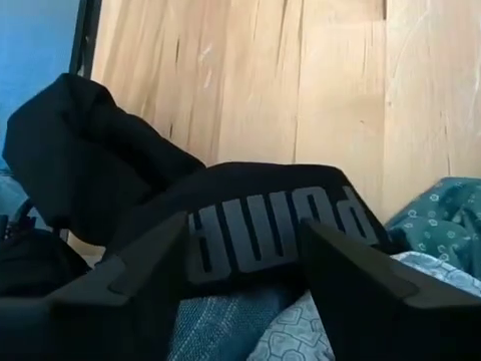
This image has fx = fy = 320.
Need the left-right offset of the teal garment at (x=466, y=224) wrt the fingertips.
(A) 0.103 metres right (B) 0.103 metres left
(A) 0.103 metres right
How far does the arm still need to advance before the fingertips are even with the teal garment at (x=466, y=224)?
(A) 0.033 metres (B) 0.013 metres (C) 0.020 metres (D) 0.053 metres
(A) 0.033 metres
